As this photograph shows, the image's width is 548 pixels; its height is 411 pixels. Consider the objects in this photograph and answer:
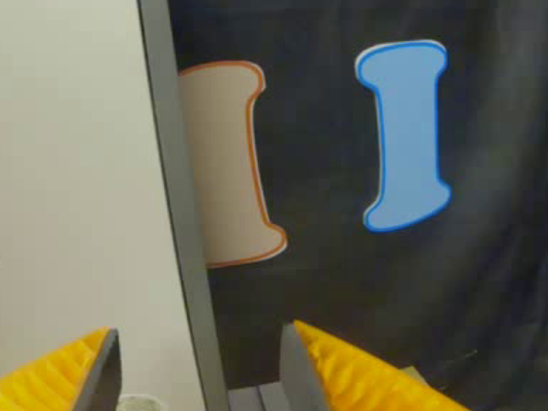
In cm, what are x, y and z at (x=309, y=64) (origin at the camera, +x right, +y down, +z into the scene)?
(5.0, -20.2, 55.7)

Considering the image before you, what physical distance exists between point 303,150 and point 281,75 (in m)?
0.116

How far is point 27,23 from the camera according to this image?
0.209 meters

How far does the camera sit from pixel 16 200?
23.6 centimetres

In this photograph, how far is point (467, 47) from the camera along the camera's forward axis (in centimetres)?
59.8

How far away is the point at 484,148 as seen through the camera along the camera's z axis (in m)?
0.659

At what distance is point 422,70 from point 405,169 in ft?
0.528

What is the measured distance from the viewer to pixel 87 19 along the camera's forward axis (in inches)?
8.54

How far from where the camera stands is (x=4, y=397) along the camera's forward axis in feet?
0.313

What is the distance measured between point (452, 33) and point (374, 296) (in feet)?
1.532

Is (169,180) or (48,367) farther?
(169,180)

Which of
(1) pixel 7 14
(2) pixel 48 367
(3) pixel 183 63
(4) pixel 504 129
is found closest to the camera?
(2) pixel 48 367

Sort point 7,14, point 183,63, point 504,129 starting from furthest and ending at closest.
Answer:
1. point 504,129
2. point 183,63
3. point 7,14

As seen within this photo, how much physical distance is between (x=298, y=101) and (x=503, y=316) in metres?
0.641

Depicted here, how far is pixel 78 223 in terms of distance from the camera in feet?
0.816

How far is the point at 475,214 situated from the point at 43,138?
0.660m

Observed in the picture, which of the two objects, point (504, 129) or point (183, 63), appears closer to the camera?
point (183, 63)

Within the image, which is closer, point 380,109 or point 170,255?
point 170,255

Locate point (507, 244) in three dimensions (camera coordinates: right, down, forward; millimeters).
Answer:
(420, 91, 739)

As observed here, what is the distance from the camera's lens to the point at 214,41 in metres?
0.523

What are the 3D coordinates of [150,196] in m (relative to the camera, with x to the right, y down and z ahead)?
(-0.071, -0.005, 0.255)

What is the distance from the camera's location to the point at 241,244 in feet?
2.052

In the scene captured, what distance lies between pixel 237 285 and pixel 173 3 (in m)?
0.444
